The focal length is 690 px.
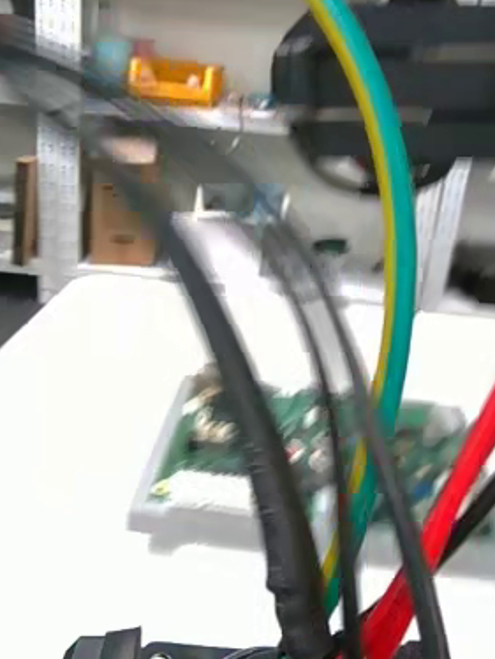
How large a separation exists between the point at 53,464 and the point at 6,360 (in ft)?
0.717

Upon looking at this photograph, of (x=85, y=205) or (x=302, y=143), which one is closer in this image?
(x=302, y=143)

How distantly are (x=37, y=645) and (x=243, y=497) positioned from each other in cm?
19.7

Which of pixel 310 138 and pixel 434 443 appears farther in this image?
pixel 434 443

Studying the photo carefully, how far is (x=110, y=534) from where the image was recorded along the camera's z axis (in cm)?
53.9

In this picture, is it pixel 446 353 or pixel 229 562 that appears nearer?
pixel 229 562

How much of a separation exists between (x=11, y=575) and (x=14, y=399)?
10.18 inches

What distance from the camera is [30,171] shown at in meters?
2.567

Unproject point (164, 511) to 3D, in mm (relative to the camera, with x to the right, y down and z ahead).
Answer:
(-40, 88, 332)

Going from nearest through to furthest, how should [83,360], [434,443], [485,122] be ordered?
1. [485,122]
2. [434,443]
3. [83,360]

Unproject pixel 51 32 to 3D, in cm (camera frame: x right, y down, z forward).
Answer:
(-65.7, -100.1, 237.6)

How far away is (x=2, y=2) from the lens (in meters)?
2.598

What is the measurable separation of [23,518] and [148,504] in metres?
0.252

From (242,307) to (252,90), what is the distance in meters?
1.997

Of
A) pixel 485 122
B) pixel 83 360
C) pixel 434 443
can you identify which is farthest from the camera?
pixel 83 360

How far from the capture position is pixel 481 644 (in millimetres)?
467

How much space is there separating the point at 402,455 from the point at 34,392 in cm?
45.5

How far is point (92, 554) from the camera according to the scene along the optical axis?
1.691 ft

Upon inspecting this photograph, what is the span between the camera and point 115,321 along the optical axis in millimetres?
931

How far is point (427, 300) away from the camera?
2727 millimetres

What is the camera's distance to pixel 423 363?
903mm

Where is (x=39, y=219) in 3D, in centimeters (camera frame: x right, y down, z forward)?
(-78.2, -41.5, 265.5)

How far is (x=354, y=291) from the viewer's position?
9.199ft
